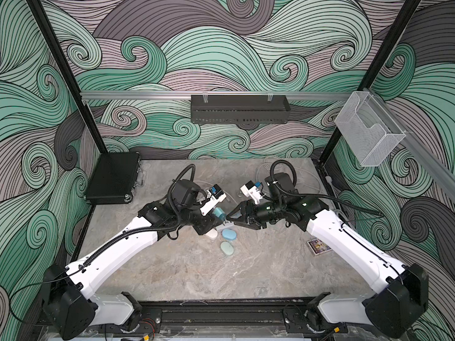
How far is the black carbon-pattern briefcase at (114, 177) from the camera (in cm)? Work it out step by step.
True size ≈ 22.7 cm
Edges: (90, 177), (138, 177)
Size in pixels = 138 - 90 = 48 px
Focal length ≈ 230 px
Distance = focal length × true size / size in pixels = 230 × 22.7 / 48 = 108.8 cm
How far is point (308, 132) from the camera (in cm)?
115.2
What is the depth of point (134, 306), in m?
0.64
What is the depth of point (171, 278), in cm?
84.4
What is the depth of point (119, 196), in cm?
102.8
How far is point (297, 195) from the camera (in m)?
0.60
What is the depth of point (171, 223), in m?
0.54
